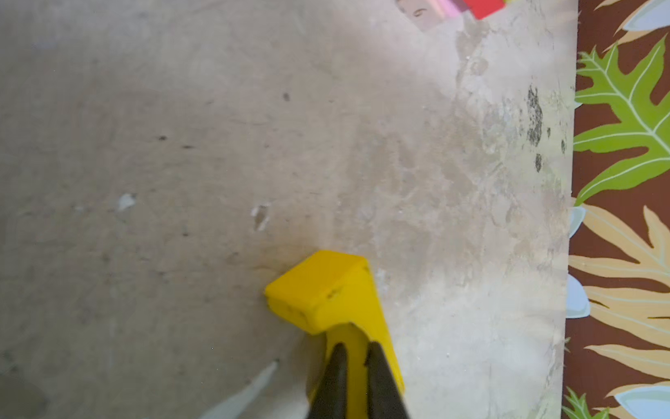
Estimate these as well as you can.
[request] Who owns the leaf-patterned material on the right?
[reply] I can't tell from the photo.
[request] Tell me: the surface at column 286, row 346 or the surface at column 34, row 20, which is nearer the camera?
[reply] the surface at column 34, row 20
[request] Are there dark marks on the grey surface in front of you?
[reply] Yes, there are.
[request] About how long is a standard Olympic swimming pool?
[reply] About 50 metres.
[request] what is distance of the yellow block at column 322, row 289 to the camera
[reply] 9.1cm
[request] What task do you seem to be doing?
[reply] Probably picking up or placing a yellow block.
